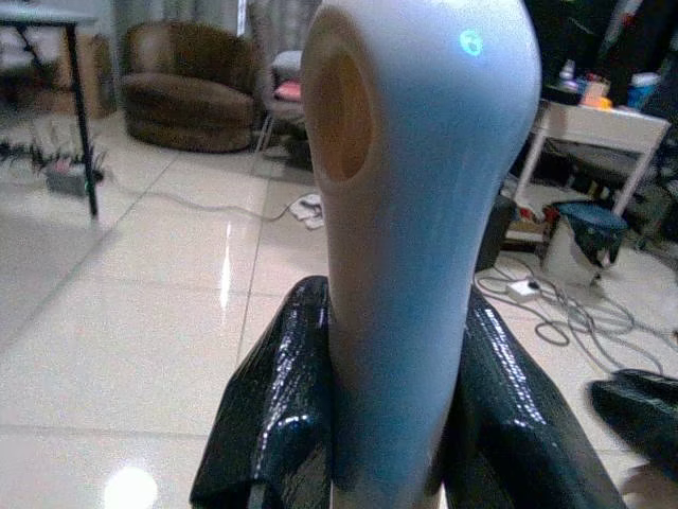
[request] Tell me the distance between the camera and pixel column 420, row 370. Measure in cm.
[reply] ~5.9 centimetres
[request] Tell me the distance between the camera and pixel column 413, row 418. Measure in cm.
[reply] ~6.2 centimetres
[request] Tell me the distance between the camera and pixel column 460, row 295. Measure in cm.
[reply] ~5.7 centimetres
[request] Tell me the distance between the camera and pixel column 77, row 373. Measure in cm.
[reply] ~89.3 centimetres
